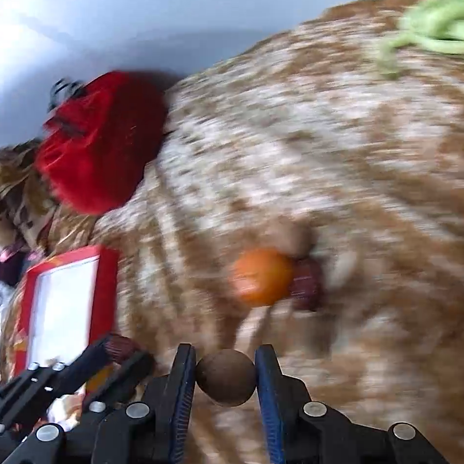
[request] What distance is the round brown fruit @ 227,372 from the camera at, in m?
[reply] 0.112
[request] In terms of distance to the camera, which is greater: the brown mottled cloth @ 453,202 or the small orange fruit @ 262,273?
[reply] small orange fruit
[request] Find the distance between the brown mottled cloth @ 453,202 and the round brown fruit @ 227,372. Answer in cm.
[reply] 13.3
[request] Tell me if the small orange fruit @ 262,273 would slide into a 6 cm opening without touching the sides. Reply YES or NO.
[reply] YES
